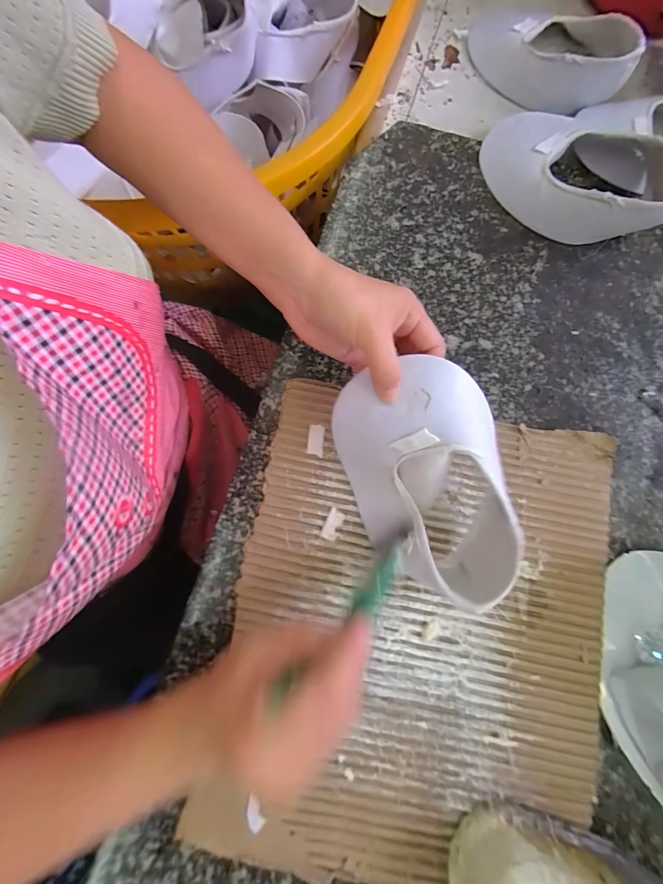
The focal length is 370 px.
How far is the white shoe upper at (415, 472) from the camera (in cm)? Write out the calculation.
Edges: (401, 358), (491, 608)
Actual size ~ 18.4 cm
Apparent size = sqrt((491 - 401)**2 + (608 - 358)**2) = 266 px
Depth = focal length * actual size / apparent size = 370 * 18.4 / 266 = 25.6 cm
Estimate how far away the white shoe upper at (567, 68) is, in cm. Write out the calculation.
Edges: (466, 41), (645, 51)
Actual size ~ 18.5 cm
Apparent size = sqrt((645 - 466)**2 + (51 - 41)**2) = 179 px
Depth = focal length * actual size / apparent size = 370 * 18.5 / 179 = 38.2 cm
